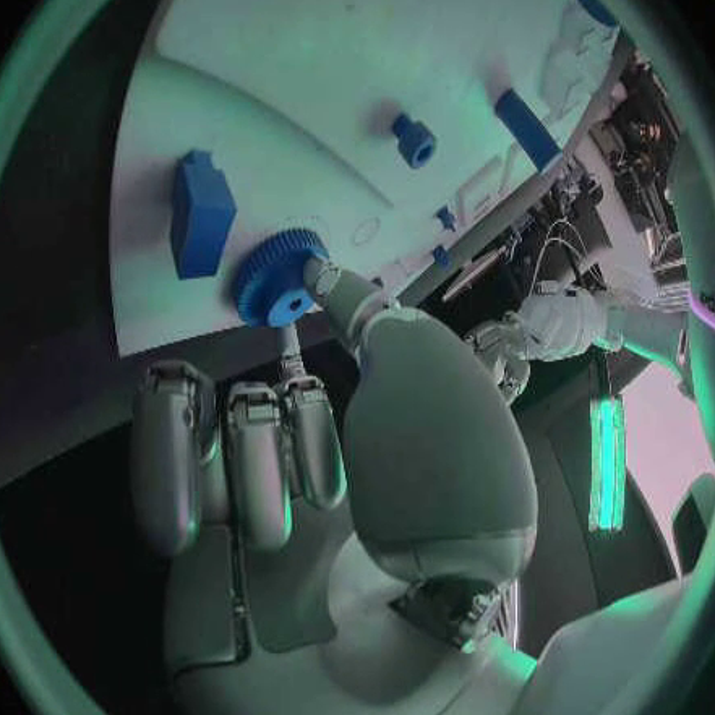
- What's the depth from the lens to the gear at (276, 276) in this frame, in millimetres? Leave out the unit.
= 110
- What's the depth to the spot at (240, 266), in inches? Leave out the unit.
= 3.8
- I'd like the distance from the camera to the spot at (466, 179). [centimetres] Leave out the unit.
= 15.6
